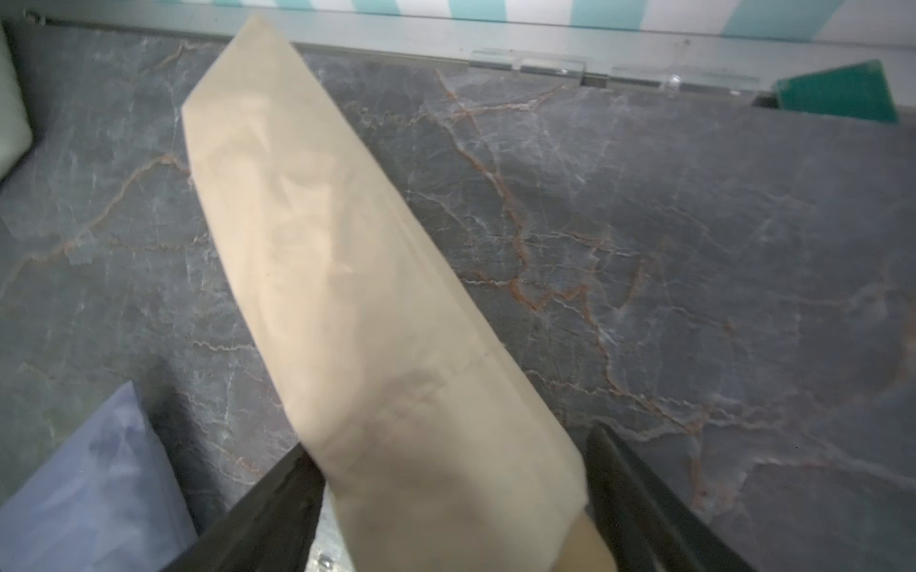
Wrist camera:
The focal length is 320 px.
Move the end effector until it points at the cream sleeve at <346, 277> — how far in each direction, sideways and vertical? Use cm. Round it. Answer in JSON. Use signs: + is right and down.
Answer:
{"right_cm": -3, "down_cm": -5}
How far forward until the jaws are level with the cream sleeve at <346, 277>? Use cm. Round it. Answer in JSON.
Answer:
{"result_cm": 1}
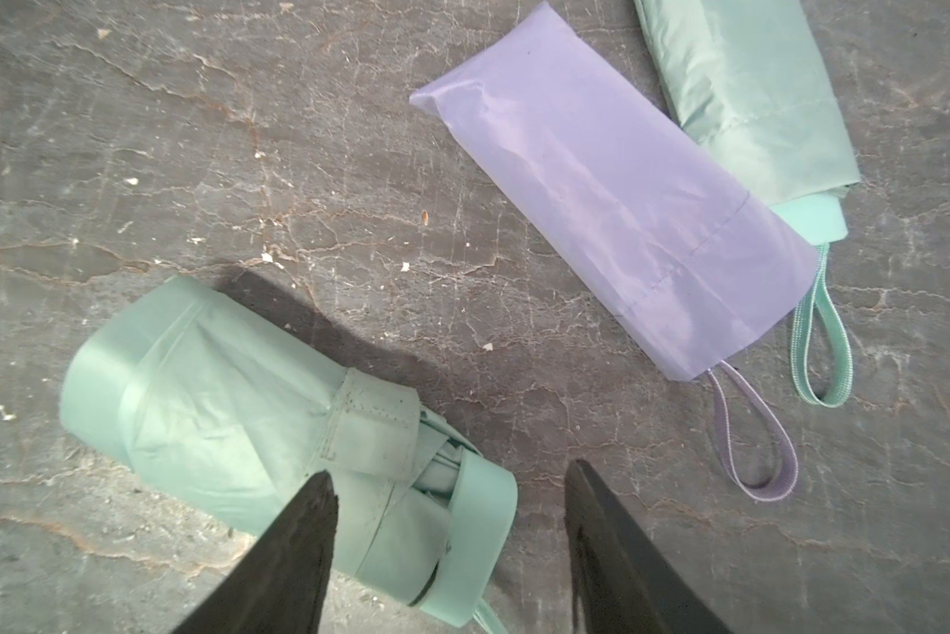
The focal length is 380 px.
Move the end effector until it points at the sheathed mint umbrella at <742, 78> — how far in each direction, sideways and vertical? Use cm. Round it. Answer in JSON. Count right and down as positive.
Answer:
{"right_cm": 14, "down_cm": -9}
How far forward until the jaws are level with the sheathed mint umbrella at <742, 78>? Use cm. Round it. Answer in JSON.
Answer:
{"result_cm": 14}
